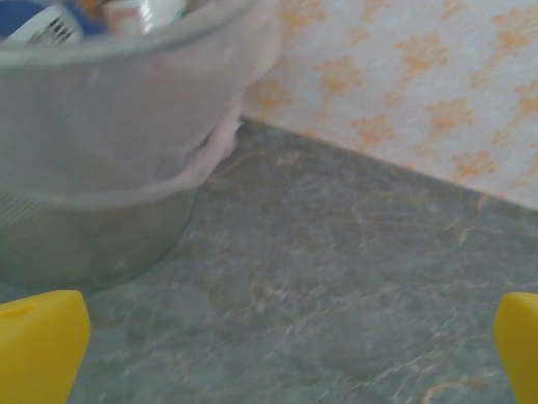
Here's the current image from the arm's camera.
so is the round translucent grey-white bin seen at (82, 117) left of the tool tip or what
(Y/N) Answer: Y
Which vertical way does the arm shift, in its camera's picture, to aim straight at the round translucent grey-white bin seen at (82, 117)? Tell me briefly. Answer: Needs to go up.
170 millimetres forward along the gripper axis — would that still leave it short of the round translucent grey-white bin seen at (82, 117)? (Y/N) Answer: N
